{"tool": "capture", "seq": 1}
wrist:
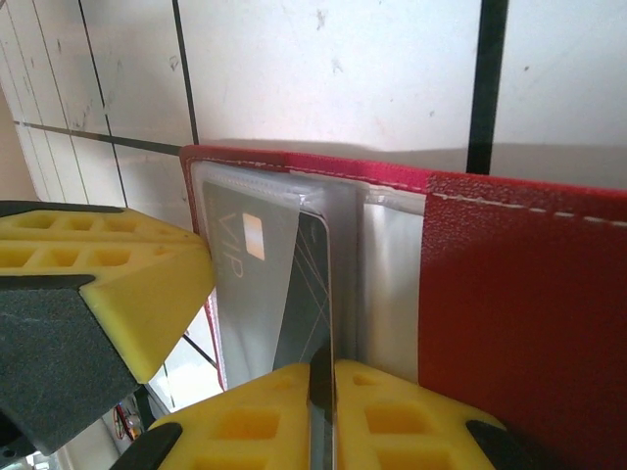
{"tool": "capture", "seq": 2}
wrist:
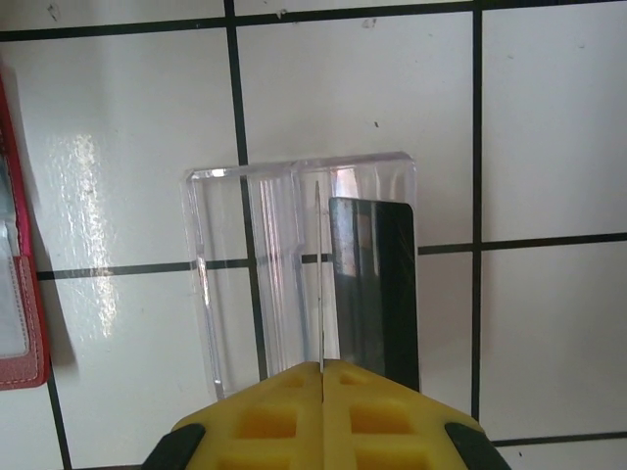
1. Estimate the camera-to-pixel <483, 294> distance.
Approx. 17.6 cm
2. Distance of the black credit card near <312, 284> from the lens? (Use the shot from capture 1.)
Approx. 8.3 cm
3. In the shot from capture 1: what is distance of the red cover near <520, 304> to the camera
Approx. 5.7 cm
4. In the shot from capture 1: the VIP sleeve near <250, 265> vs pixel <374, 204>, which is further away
The VIP sleeve near <250, 265>
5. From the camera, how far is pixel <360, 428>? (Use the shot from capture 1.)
Approx. 6.1 cm
